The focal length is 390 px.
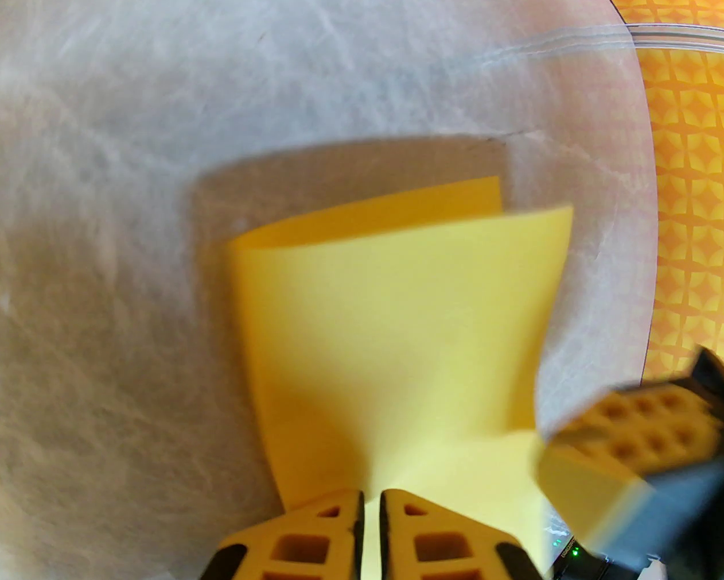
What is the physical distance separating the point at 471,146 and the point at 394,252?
4.9 centimetres

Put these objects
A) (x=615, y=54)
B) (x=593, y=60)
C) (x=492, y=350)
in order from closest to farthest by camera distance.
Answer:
1. (x=492, y=350)
2. (x=593, y=60)
3. (x=615, y=54)

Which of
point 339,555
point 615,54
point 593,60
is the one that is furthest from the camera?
point 615,54

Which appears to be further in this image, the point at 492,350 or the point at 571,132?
the point at 571,132

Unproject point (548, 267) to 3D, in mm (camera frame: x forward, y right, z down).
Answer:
(151, 80, -10)

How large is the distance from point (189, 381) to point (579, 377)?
0.749ft

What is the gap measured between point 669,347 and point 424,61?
67.5 centimetres

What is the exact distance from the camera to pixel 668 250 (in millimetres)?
472

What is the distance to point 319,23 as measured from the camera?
0.230 feet

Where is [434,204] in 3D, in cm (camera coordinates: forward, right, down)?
(9.7, 1.9, -2.2)

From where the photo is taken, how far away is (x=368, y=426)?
8.9 centimetres

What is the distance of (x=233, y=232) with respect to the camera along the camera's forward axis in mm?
67

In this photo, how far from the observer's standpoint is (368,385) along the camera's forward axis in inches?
3.42

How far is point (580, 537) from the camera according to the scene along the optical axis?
8.6 centimetres

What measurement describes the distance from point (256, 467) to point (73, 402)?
0.140 feet

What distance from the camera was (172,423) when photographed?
63 millimetres

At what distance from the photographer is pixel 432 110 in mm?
95

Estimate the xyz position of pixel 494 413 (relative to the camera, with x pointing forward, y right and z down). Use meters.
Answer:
(0.134, 0.050, 0.046)

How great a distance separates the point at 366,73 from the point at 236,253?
0.052 metres

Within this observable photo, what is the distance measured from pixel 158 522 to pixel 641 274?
44.3 centimetres

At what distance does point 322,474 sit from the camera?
8.4cm

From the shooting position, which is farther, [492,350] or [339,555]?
[492,350]
